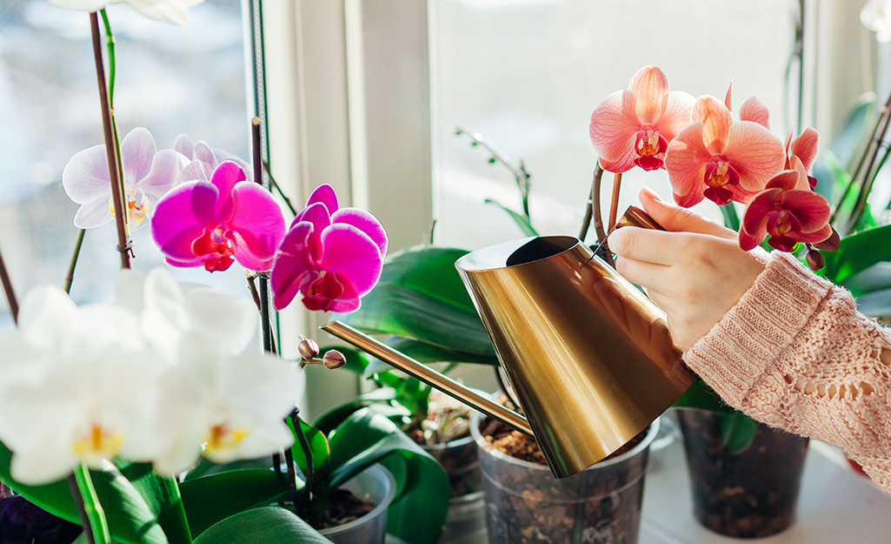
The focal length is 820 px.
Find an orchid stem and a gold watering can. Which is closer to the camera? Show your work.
Orchid stem: pixel (109, 147), depth ~ 47.9 cm
Gold watering can: pixel (561, 346), depth ~ 53.7 cm
Depths: 47.9 < 53.7
Closer to the camera: orchid stem
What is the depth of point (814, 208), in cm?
51.5
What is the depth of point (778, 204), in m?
0.517
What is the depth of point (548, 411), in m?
0.549
